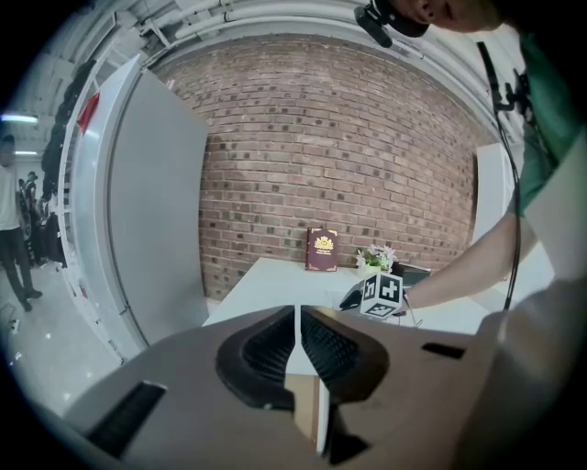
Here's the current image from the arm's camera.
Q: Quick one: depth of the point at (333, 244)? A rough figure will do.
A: 0.71 metres
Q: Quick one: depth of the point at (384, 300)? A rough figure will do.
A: 0.22 metres
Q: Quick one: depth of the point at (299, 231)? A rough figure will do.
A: 0.78 metres
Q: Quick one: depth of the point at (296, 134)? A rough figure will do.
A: 0.67 metres
